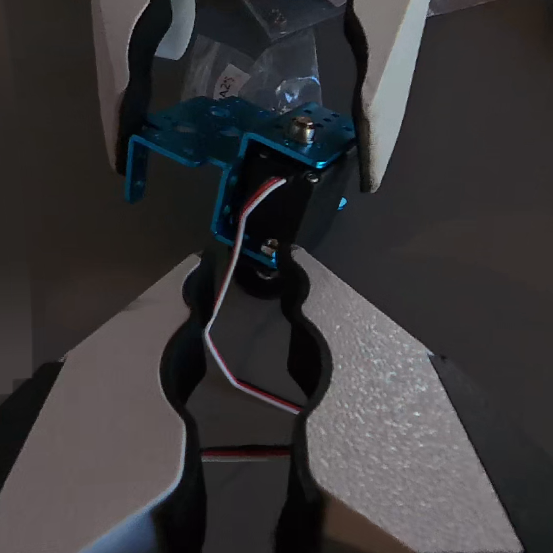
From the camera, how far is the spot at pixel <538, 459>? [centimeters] Its depth is about 7.7 centimeters.
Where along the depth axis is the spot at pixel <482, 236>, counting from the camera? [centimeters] The spot at pixel <482, 236> sits about 19.8 centimeters away.
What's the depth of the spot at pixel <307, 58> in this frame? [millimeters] It's 217 millimeters away.
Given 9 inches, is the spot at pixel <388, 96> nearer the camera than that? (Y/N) Y
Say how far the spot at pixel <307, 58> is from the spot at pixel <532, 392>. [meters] That's roughly 0.149 meters.
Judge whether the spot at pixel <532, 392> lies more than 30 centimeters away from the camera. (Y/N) N
